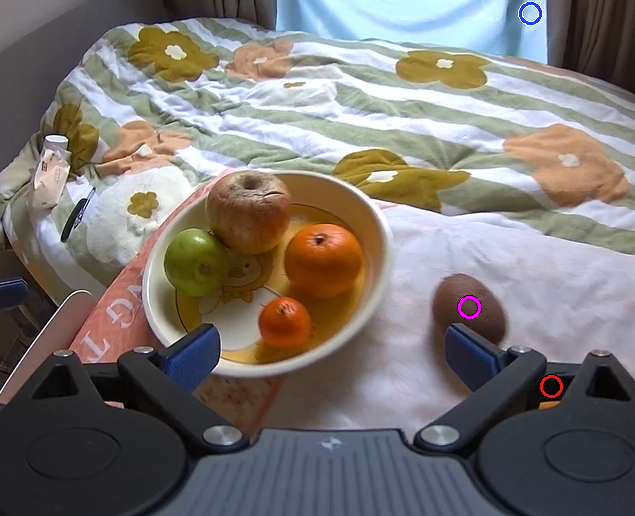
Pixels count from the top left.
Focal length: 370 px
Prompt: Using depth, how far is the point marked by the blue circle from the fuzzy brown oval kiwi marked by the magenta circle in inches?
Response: 55.7 inches

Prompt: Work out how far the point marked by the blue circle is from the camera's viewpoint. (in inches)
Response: 39.4 inches

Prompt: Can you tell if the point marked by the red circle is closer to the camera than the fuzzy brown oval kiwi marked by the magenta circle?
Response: yes

